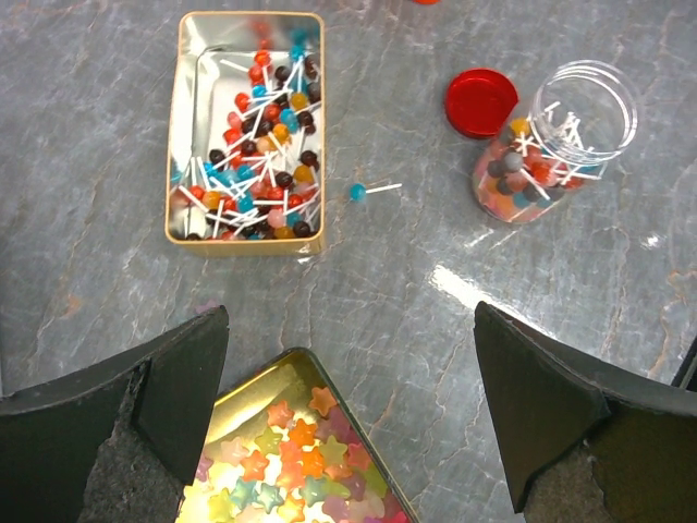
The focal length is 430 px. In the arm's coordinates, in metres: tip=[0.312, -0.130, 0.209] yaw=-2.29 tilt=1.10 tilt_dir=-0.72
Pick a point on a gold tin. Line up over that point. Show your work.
Gold tin: at (211, 35)
Spot straight below the gripper: (357, 340)
Offset right in the picture ~ -0.121 m
Offset up in the picture ~ 0.257 m
Picture right, in the arm's axes = (cos(yaw), sin(yaw)) = (cos(-2.29), sin(-2.29)) = (-0.659, -0.752)
Picture up, in the arm's axes = (-sin(yaw), cos(yaw)) = (0.752, -0.659)
Move = offset right * picture right + offset up * picture up = -0.121 * (-0.659, -0.752) + 0.257 * (0.752, -0.659) = (0.273, -0.078) m
New position = tip + move = (0.312, -0.130) + (0.273, -0.078) = (0.585, -0.208) m
Distance to move = sqrt(0.273**2 + (-0.078)**2) = 0.284 m
Lined up already (within 0.02 m)? 0.284 >= 0.02, so no
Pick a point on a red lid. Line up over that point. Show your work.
Red lid: at (480, 97)
Spot straight below the gripper: (357, 340)
Offset right in the picture ~ 0.114 m
Offset up in the picture ~ 0.214 m
Picture right, in the arm's axes = (cos(yaw), sin(yaw)) = (cos(-2.29), sin(-2.29)) = (-0.659, -0.752)
Picture up, in the arm's axes = (-sin(yaw), cos(yaw)) = (0.752, -0.659)
Move = offset right * picture right + offset up * picture up = 0.114 * (-0.659, -0.752) + 0.214 * (0.752, -0.659) = (0.086, -0.227) m
New position = tip + move = (0.312, -0.130) + (0.086, -0.227) = (0.398, -0.357) m
Distance to move = sqrt(0.086**2 + (-0.227)**2) = 0.243 m
Lined up already (within 0.02 m)? 0.243 >= 0.02, so no
